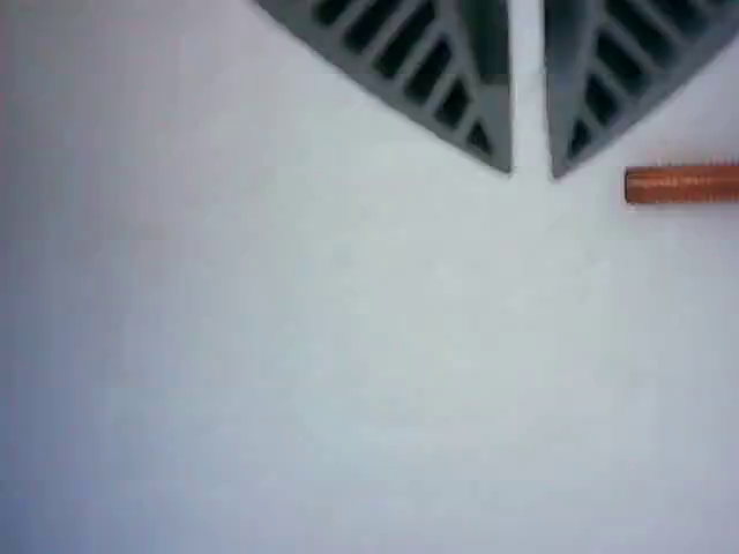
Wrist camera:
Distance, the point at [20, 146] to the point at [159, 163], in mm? 81 mm
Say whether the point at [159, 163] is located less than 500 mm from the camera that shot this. yes
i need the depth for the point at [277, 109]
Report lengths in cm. 32.2 cm
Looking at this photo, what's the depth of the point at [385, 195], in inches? 12.1 in
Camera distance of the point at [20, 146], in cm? 30.3 cm
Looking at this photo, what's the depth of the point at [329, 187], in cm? 30.6 cm
